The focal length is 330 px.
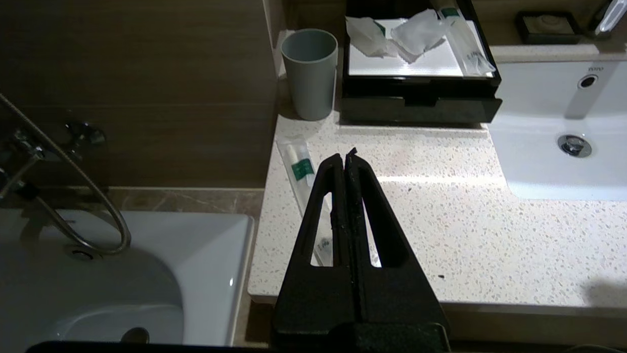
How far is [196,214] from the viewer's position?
2.254 ft

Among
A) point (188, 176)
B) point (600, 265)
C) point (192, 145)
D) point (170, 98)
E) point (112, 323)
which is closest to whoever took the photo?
point (600, 265)

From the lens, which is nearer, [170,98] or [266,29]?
[266,29]

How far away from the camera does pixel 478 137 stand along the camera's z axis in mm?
467

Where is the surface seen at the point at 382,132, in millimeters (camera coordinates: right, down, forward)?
(101, -65, 485)

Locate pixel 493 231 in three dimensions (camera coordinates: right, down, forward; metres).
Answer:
(0.211, 0.065, 0.380)

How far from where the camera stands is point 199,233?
2.160 feet

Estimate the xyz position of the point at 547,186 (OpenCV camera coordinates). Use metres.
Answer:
(0.415, 0.018, 0.574)

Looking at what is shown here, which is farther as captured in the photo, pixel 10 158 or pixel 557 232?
pixel 10 158

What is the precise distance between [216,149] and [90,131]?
228 millimetres

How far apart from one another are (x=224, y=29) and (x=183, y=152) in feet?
0.986

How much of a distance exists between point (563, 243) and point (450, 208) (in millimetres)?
126

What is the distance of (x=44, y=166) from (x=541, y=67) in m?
1.048

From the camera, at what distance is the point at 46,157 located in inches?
23.37

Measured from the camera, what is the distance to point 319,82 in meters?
0.443

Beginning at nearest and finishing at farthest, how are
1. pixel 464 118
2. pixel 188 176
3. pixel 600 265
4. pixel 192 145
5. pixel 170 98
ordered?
pixel 600 265, pixel 464 118, pixel 170 98, pixel 192 145, pixel 188 176

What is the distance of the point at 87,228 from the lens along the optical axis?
2.247 feet

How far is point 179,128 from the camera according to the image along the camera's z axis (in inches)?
23.39

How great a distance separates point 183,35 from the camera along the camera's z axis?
44.6cm

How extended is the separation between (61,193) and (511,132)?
1.019 meters

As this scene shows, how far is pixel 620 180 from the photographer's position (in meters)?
0.578

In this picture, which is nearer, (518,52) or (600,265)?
(600,265)

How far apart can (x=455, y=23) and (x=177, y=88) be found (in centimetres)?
44.2
